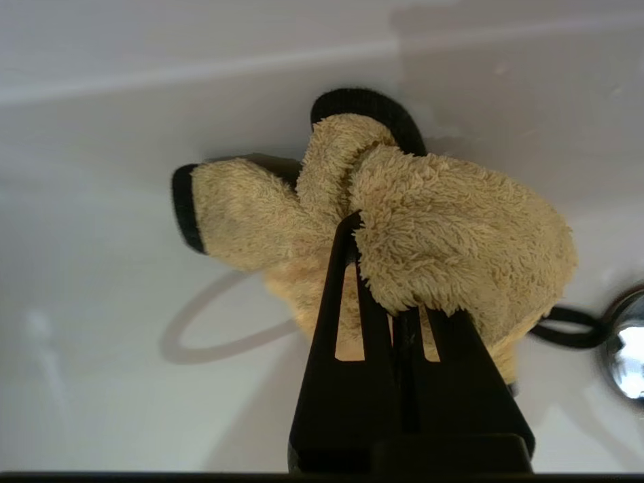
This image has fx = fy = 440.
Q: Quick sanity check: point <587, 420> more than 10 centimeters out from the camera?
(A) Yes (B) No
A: A
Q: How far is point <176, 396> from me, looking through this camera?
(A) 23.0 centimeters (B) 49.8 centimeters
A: A
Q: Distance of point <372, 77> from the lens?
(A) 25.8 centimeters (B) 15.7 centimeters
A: B
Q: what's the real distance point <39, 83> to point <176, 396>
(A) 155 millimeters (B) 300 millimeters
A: A
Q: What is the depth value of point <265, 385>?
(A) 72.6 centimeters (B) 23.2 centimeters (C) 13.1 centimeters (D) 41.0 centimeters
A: B
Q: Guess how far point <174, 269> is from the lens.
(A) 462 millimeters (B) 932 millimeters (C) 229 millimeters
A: C
